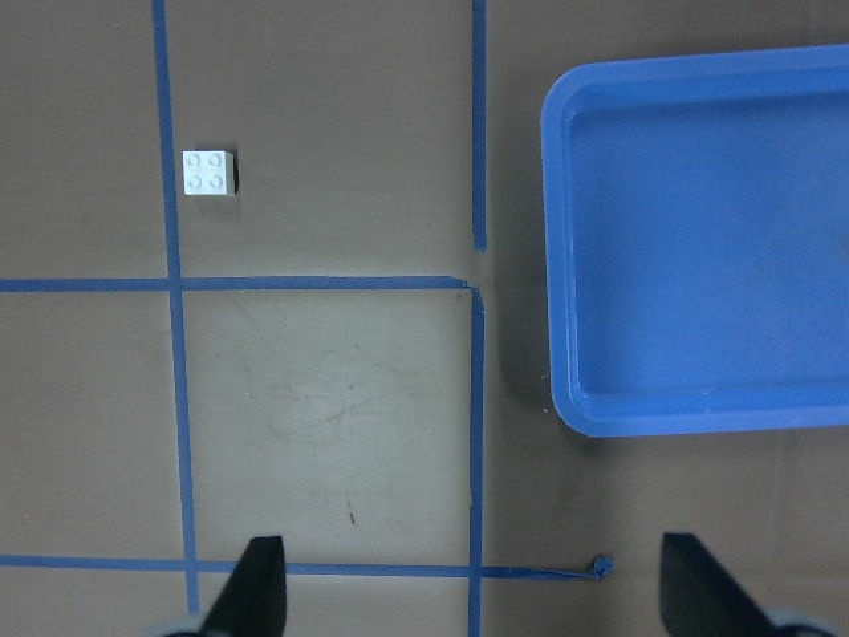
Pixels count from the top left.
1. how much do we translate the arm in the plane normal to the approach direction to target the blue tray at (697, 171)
Right 18.5 centimeters, up 13.4 centimeters.
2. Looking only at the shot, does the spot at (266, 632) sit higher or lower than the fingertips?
Lower.
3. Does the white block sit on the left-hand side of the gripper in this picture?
Yes.
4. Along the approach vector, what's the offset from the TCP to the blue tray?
31.5 centimeters.
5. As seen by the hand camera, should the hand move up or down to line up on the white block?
Up.
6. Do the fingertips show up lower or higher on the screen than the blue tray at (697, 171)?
Lower.
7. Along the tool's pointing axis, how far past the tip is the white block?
32.3 centimeters.
